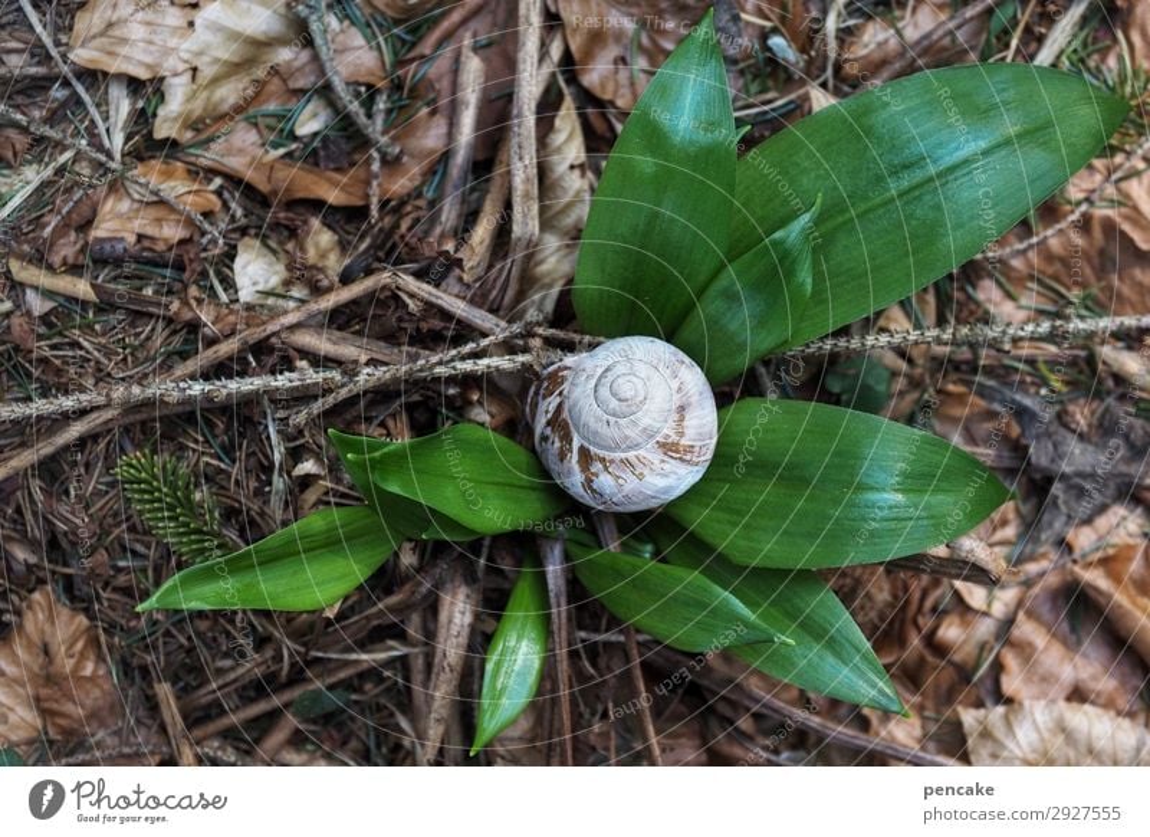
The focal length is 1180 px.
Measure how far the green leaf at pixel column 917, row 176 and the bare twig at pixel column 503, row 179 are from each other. 8.9 centimeters
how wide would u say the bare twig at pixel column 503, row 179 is 0.4 centimeters
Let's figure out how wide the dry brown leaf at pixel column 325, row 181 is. 3.0 centimeters
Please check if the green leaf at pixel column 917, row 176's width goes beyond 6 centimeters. no
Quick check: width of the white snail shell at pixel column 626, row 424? 3.7 centimeters
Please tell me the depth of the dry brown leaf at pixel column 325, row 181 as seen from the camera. 26.4 centimeters
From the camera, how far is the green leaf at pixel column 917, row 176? 24.3 centimeters
